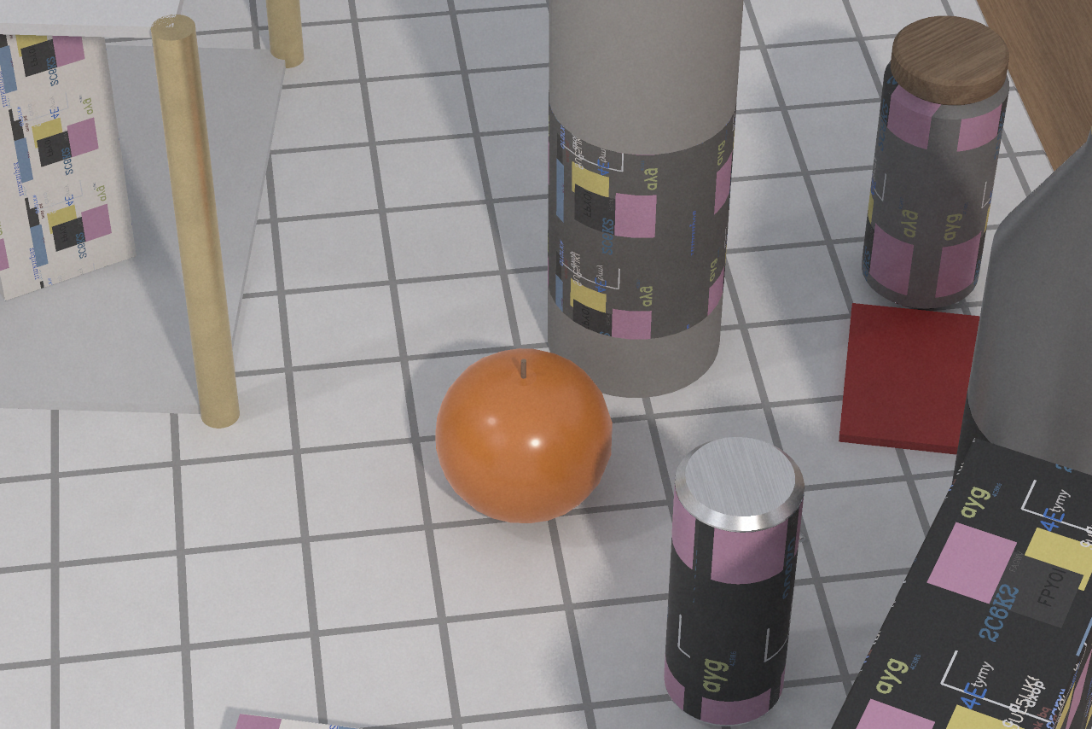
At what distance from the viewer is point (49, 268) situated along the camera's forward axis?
1.29 m

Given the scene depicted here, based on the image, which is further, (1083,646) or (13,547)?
(13,547)

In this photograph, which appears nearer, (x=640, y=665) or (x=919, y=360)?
(x=640, y=665)

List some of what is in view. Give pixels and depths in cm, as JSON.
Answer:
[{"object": "jar", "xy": [935, 161], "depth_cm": 122.3}]

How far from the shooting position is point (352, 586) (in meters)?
1.16

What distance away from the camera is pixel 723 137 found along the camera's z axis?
3.808ft

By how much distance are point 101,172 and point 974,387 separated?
1.590 feet

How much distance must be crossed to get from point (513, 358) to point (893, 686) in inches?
15.01

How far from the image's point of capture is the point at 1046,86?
8.520ft

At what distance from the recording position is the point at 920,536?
1183 mm

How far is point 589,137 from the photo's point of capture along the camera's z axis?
3.761ft

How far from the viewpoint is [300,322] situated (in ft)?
4.23

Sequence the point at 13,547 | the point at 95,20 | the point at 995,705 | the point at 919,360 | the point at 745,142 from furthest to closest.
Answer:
the point at 745,142
the point at 919,360
the point at 13,547
the point at 95,20
the point at 995,705

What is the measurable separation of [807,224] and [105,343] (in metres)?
0.38

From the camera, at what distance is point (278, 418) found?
1.24 meters

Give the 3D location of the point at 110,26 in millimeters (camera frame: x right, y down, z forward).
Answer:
(-187, -145, 1079)

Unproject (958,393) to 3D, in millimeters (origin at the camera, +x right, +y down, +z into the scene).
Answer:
(205, 15, 1245)

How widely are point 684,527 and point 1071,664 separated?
0.23 metres
